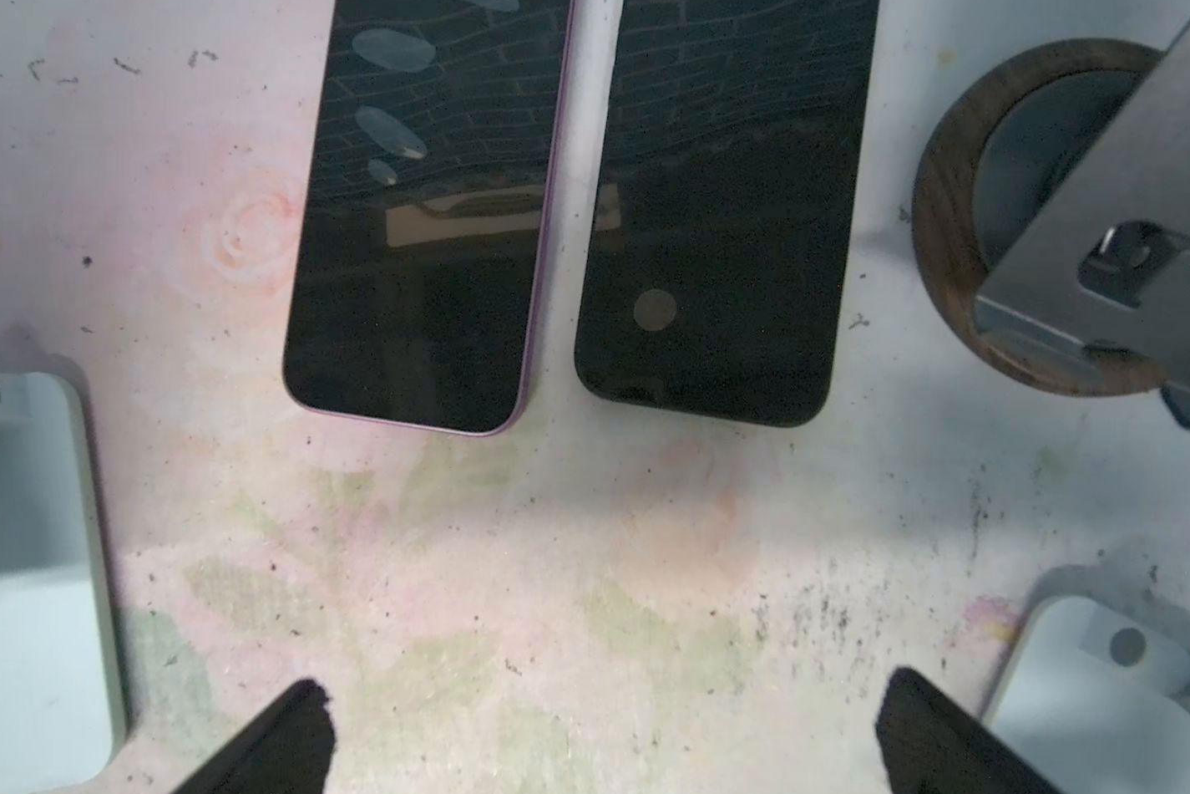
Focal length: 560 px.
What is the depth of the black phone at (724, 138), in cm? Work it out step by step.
Physical size ≈ 7.1 cm
Opposite edges: (606, 122), (857, 157)
Size in pixels = √((857 − 606)² + (157 − 122)²) = 253 px
Distance from the camera = focal length × physical size / size in pixels = 560 × 7.1 / 253 = 15.7 cm
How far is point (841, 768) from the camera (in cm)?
15.5
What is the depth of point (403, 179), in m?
0.164
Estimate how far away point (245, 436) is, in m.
0.170
